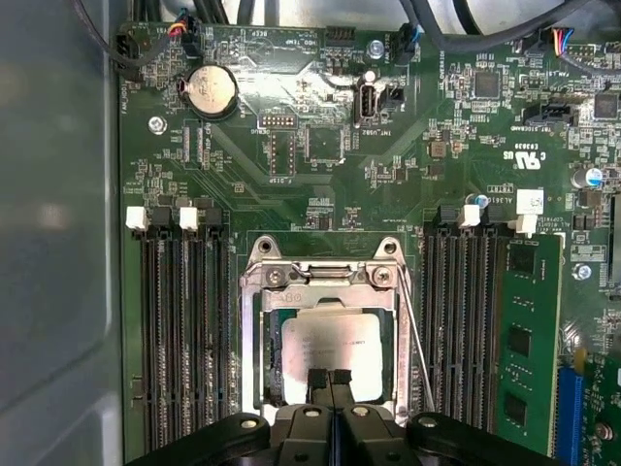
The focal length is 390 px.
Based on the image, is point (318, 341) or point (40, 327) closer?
point (40, 327)

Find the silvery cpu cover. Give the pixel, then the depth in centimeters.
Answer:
[326, 278], 16.7 centimeters

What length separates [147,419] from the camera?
169mm

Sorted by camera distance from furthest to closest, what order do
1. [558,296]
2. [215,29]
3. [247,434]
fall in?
[215,29], [558,296], [247,434]

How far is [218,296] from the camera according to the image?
168 mm

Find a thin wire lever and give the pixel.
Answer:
(417, 339)

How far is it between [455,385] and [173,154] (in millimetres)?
163

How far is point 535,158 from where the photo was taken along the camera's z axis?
177 millimetres

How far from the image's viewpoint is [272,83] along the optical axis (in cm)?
16.8

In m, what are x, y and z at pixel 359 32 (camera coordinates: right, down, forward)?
(0.023, -0.091, 0.169)

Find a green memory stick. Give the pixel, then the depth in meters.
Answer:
(529, 339), 0.156 meters

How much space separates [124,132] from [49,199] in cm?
5.5

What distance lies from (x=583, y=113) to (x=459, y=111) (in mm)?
60

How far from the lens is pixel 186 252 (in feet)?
0.540

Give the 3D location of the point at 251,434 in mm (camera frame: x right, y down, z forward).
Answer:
(-15, 52, 101)

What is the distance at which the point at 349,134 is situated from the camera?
0.171 meters

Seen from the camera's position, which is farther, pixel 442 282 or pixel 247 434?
pixel 442 282

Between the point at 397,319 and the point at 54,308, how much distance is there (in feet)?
0.434

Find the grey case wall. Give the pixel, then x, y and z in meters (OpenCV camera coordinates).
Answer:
[57, 244], at (-0.082, 0.002, 0.125)

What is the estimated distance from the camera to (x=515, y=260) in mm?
162

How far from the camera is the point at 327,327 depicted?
16.5 centimetres
